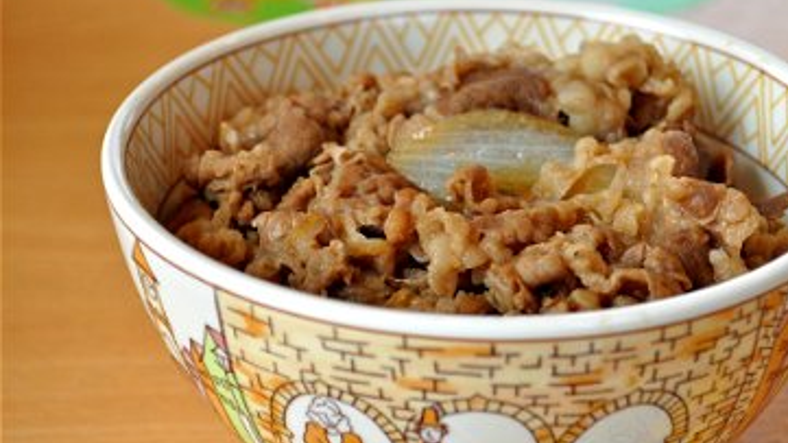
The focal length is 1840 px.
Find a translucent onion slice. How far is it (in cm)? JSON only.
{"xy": [481, 147], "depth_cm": 39.1}
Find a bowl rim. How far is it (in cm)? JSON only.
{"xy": [487, 324], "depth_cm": 31.1}
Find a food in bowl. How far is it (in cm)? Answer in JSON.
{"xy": [483, 188], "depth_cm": 37.5}
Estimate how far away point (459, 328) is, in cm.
31.1
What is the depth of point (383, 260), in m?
0.36
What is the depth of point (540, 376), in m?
0.32
